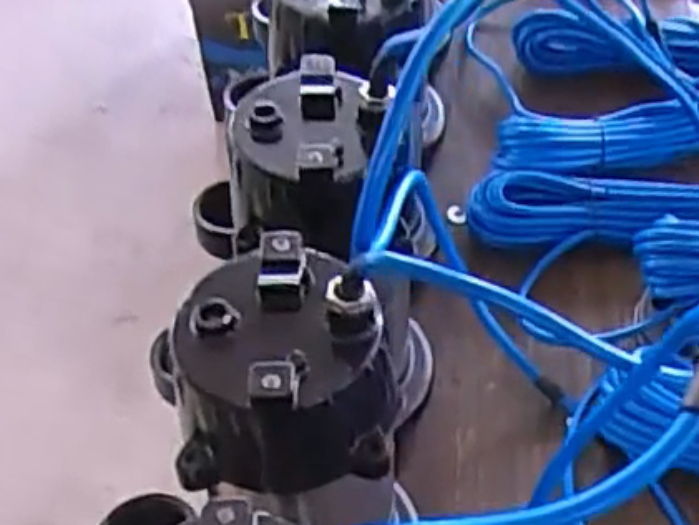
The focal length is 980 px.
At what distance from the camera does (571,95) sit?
3.073 feet

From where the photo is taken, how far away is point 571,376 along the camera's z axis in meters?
0.684

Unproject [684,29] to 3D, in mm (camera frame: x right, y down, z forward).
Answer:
(314, -223, 882)

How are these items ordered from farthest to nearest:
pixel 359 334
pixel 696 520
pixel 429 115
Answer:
1. pixel 429 115
2. pixel 696 520
3. pixel 359 334

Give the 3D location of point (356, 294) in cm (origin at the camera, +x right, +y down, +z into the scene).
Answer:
(0.4, 1.3, 41.2)

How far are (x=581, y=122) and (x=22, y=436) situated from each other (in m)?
1.166

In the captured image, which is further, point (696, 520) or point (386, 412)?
point (696, 520)

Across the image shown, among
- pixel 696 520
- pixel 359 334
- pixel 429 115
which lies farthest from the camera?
pixel 429 115

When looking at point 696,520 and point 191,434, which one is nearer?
point 191,434

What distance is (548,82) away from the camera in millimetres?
940

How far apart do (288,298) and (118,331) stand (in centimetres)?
135.5

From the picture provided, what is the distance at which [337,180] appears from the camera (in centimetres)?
49.5

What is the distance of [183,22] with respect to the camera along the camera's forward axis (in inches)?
77.55

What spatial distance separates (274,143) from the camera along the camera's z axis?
0.512 meters

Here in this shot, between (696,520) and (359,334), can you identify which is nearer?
(359,334)

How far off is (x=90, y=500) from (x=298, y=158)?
1203 mm

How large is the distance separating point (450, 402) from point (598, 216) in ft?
0.642

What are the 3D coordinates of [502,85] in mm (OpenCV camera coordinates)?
(139, -162, 886)

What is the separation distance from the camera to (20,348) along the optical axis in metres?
1.755

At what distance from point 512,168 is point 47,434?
43.57 inches

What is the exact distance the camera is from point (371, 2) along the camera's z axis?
0.584 m

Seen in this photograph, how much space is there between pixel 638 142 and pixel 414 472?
33.5 centimetres

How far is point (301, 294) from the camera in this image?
0.443m
